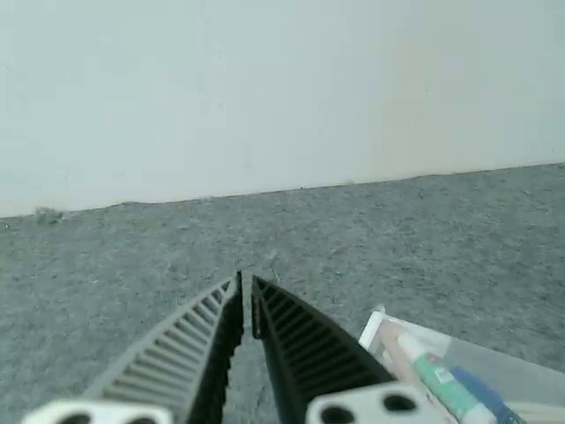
What's the camera depth reading for the surface at (349, 134) (inches)? Tell me briefly.
I'd estimate 22 inches.
Report the depth value at the surface at (301, 173). (in inches) Tell me briefly.
24 inches, roughly.
So is the surface at (305, 344) further from the camera than 6 inches, would you say?
no
Please report how much more distance separates the camera from the surface at (364, 128) than from the surface at (92, 331). (in inches) Tell me briefly.
The surface at (364, 128) sits 6 inches further back.
How far from the surface at (305, 344) is the surface at (349, 134) (inches)? Tell me briefly.
Close to 20 inches.
What distance is the surface at (174, 284) from the camera at (inches)? Tell me briefly.
19 inches or so.
